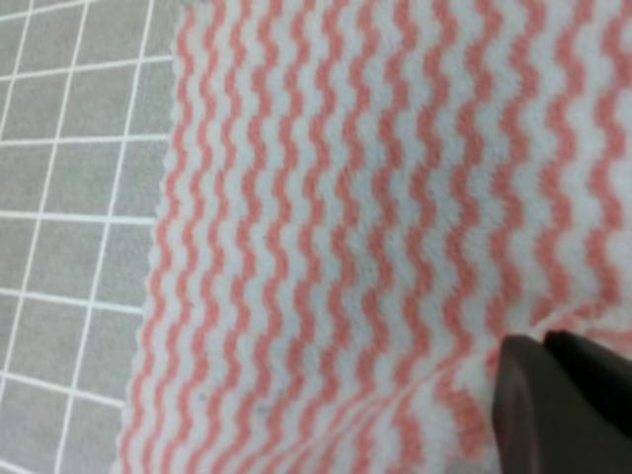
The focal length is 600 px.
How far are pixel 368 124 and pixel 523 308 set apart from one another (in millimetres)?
86

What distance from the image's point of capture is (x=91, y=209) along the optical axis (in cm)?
28.9

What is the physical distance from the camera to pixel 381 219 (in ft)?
0.698

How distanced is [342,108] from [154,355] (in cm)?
12.6

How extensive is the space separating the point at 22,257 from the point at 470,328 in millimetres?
227

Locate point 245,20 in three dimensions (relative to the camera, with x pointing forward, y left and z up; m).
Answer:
(0.261, 0.026, 0.101)

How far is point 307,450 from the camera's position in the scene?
20.0 cm

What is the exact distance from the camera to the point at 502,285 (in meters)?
0.189

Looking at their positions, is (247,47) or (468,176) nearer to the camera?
(468,176)

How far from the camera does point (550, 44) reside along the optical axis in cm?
19.6

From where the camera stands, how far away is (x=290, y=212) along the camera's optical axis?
23.2 centimetres

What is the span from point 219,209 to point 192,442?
0.093 m

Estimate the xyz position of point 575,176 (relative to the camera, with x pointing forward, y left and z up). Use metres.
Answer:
(0.185, -0.082, 0.024)

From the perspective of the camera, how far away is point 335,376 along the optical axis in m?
0.210

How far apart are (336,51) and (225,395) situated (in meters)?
0.140

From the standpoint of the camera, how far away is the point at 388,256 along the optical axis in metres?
0.209

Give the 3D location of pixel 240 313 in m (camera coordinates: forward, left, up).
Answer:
(0.235, 0.025, -0.023)

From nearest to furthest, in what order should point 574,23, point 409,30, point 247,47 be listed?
point 574,23, point 409,30, point 247,47

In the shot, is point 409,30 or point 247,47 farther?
point 247,47

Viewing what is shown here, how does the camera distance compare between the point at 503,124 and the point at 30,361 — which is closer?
the point at 503,124

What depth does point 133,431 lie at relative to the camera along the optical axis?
0.248 m

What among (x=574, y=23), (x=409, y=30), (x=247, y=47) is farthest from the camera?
(x=247, y=47)

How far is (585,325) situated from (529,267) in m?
0.024
